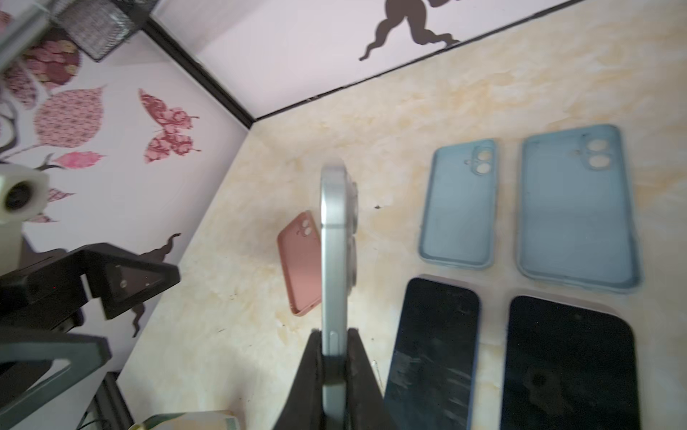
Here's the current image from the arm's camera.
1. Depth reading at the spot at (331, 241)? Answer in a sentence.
The distance from the camera to the spot at (331, 241) is 2.8 inches.
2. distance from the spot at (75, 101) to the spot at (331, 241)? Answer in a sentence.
The distance of the spot at (75, 101) from the spot at (331, 241) is about 30.6 inches.
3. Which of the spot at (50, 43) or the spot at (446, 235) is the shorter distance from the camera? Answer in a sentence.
Of the spot at (50, 43) and the spot at (446, 235), the shallower in depth is the spot at (446, 235).
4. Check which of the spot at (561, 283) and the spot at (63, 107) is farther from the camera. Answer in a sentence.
As for the spot at (561, 283) and the spot at (63, 107), the farther away is the spot at (63, 107).
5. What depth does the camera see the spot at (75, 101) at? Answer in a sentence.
The spot at (75, 101) appears at a camera distance of 20.1 inches.
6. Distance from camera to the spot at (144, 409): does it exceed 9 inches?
yes
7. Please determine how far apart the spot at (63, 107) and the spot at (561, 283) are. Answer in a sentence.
The spot at (63, 107) and the spot at (561, 283) are 34.8 inches apart.
